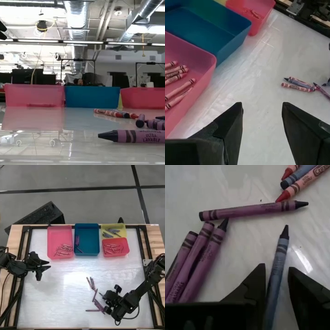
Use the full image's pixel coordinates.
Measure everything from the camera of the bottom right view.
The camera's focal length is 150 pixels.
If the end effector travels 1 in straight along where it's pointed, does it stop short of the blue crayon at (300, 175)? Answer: Yes.
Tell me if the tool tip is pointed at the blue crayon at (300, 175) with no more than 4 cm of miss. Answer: No.
